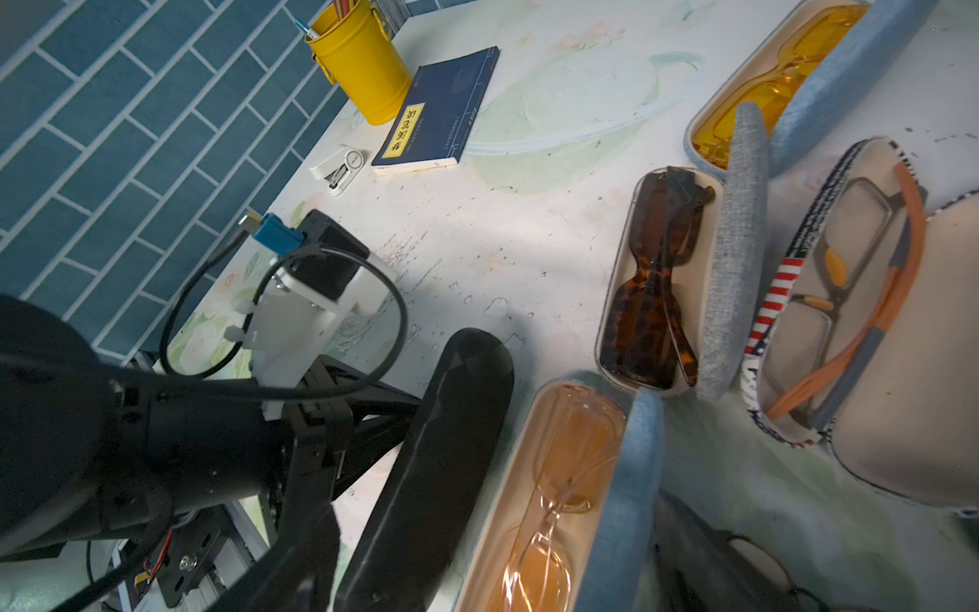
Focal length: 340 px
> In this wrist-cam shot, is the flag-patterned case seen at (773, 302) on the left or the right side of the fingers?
Pretty sure it's right.
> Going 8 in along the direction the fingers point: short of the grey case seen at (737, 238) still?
nope
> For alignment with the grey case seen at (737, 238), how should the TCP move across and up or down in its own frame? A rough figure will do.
It's 11 cm to the right and 5 cm up.
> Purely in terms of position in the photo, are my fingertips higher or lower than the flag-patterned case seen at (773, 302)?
The fingertips are lower in the photo.
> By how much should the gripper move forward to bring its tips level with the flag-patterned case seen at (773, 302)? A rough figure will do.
9 cm from the fingertips.
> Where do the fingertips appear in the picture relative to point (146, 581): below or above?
The fingertips appear above point (146, 581) in the picture.
